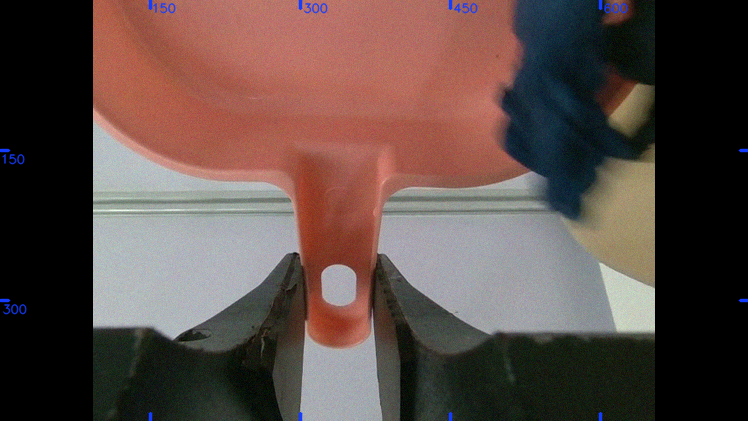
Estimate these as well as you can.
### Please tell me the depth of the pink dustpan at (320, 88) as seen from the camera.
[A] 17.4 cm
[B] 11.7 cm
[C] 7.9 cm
[B]

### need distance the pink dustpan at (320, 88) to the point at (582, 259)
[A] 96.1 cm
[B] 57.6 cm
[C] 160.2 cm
[B]

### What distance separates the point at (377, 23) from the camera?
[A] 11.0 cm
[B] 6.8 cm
[A]

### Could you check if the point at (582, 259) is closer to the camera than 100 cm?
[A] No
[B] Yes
[B]

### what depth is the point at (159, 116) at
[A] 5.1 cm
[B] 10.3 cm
[B]

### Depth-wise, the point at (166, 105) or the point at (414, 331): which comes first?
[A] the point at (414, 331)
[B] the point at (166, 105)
[A]

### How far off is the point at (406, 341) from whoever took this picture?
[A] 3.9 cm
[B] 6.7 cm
[B]

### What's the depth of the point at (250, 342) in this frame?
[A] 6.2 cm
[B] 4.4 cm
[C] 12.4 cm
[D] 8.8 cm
[A]

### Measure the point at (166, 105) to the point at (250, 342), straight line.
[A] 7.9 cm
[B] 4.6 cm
[A]

